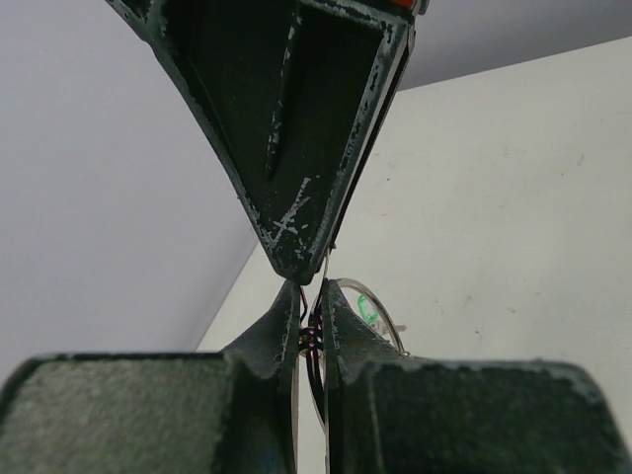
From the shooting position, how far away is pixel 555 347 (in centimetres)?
36.0

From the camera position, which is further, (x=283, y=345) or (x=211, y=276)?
(x=211, y=276)

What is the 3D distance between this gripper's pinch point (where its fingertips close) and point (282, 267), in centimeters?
2.7

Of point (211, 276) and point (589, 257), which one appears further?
point (211, 276)

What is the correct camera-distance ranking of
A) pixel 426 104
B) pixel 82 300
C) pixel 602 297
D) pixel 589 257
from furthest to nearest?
pixel 426 104
pixel 82 300
pixel 589 257
pixel 602 297

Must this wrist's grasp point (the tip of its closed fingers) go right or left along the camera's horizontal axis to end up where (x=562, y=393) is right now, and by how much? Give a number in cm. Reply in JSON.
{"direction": "right", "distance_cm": 2.1}

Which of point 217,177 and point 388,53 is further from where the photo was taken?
point 217,177

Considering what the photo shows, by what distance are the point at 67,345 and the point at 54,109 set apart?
0.37 m

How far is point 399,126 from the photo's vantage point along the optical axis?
706 millimetres

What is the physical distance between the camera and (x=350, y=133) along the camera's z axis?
0.339ft

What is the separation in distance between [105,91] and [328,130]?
65.4 centimetres

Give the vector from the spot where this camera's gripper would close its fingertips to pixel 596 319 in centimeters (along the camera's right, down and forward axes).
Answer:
(25.7, 5.4, 20.1)

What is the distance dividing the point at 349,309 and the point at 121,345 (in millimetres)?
679

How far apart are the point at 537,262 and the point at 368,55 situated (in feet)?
1.30

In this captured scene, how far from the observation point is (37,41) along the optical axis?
0.56 metres

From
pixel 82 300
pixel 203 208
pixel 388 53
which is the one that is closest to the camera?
pixel 388 53

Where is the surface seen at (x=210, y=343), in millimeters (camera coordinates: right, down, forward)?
(-195, 189, 713)

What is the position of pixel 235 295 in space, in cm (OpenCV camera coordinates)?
(-15.6, 10.5, 74.5)

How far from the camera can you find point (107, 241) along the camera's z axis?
641 mm

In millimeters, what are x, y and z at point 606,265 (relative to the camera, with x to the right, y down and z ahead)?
(280, 23, 369)

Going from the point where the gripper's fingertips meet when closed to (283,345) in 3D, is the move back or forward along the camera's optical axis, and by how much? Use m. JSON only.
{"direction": "back", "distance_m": 0.058}

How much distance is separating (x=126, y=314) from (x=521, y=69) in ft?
2.49

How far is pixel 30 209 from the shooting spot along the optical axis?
57.0cm

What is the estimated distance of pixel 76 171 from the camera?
0.60 metres

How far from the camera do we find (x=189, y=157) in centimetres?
72.0

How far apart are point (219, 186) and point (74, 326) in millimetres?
349

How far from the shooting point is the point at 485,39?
0.66 metres
